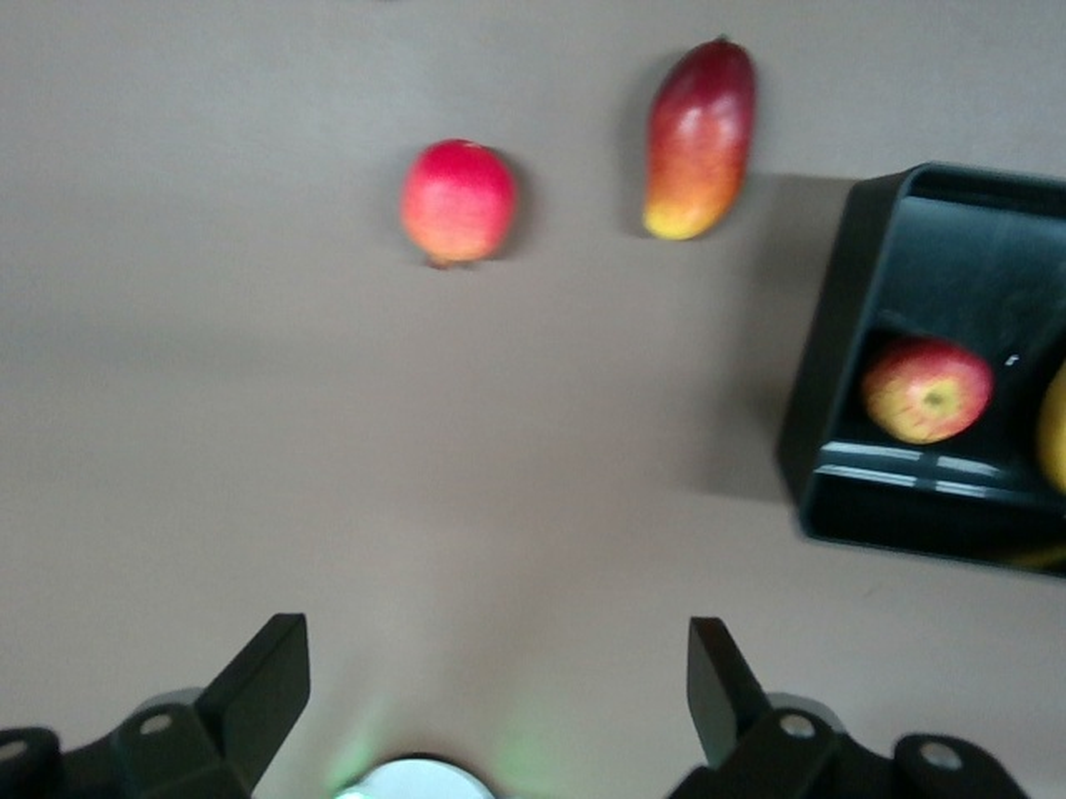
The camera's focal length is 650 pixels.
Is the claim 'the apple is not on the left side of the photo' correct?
yes
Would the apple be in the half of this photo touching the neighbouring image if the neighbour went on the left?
no
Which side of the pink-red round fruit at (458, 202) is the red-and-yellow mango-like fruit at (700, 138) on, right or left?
right
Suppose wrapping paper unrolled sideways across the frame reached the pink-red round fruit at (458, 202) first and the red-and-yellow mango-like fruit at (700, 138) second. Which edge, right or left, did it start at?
left
